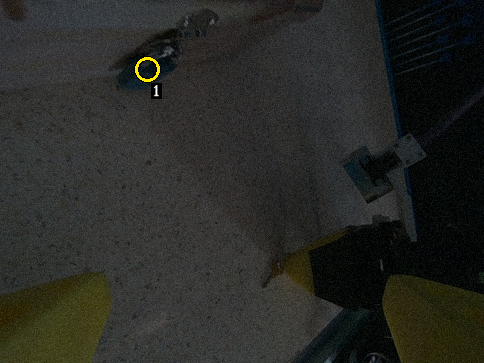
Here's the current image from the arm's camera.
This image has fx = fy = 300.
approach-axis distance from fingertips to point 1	0.089 m
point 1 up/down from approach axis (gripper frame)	up 0.056 m
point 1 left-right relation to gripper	left
